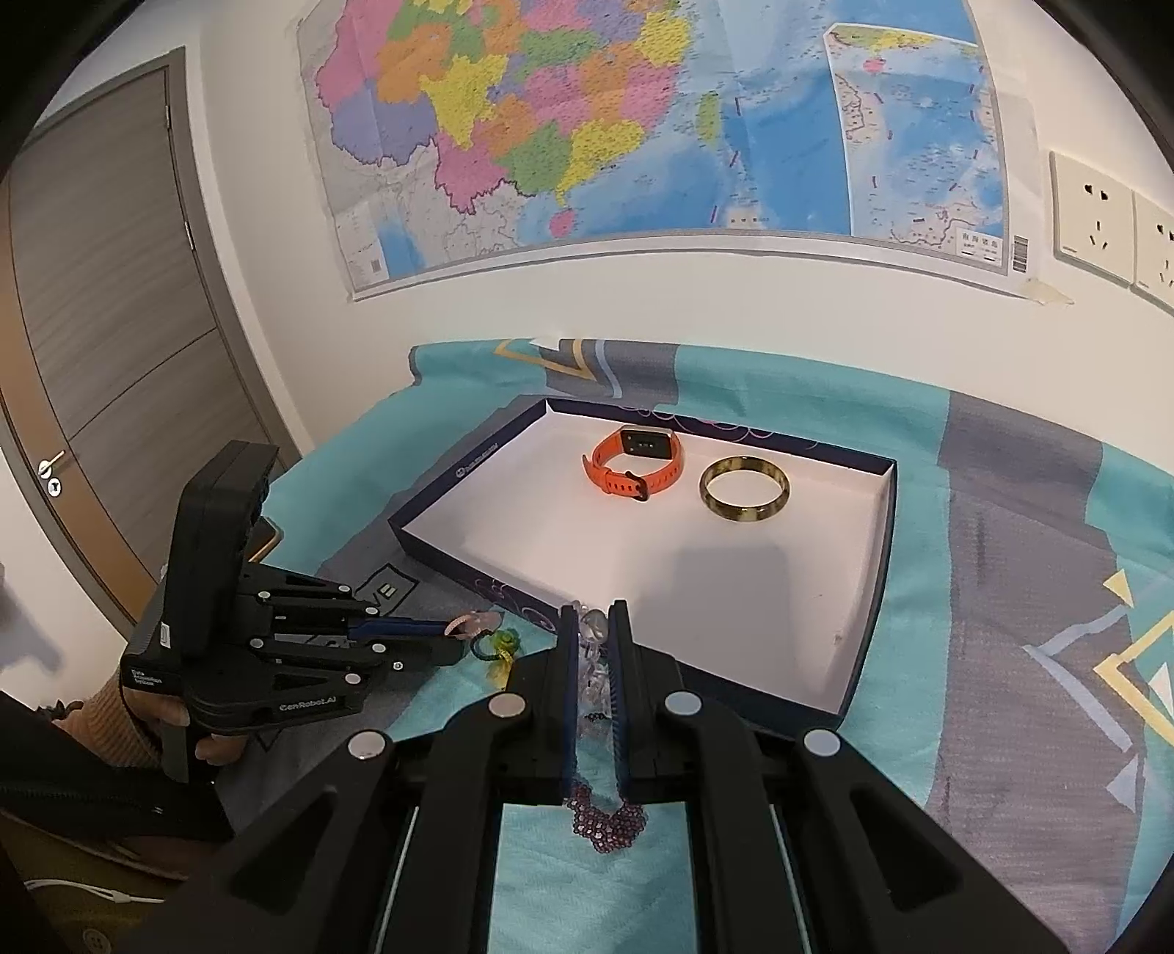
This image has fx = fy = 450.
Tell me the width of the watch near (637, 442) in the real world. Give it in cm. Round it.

7 centimetres

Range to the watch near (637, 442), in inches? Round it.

13 inches

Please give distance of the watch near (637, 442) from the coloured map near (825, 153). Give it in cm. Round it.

29 centimetres

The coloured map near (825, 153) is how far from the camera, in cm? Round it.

23 centimetres

